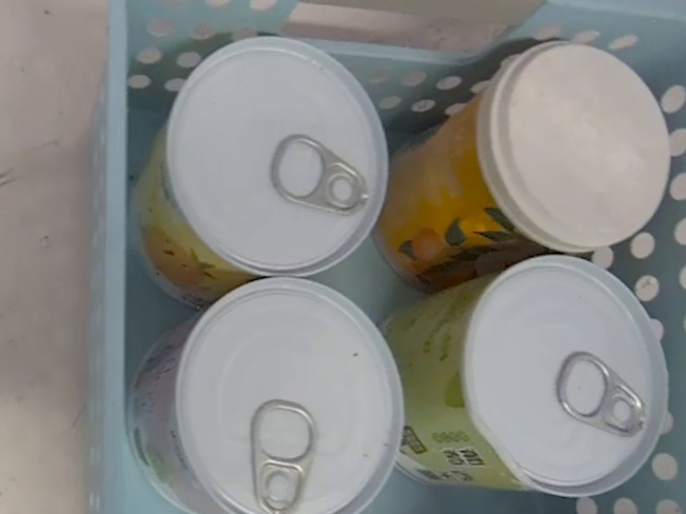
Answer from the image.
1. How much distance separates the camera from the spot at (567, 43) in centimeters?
The distance between the lens and the spot at (567, 43) is 29.0 centimeters.
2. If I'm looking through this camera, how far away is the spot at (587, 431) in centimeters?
From where the picture was taken, the spot at (587, 431) is about 27.8 centimeters away.
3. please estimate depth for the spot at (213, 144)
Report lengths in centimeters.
From where the picture was taken, the spot at (213, 144) is about 23.5 centimeters away.
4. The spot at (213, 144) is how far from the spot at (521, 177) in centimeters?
The distance of the spot at (521, 177) from the spot at (213, 144) is about 9.8 centimeters.
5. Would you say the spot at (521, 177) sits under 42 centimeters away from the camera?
Yes.
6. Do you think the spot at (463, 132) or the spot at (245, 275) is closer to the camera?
Comparing how far the spot at (463, 132) and the spot at (245, 275) are from the camera, the nearer is the spot at (245, 275).
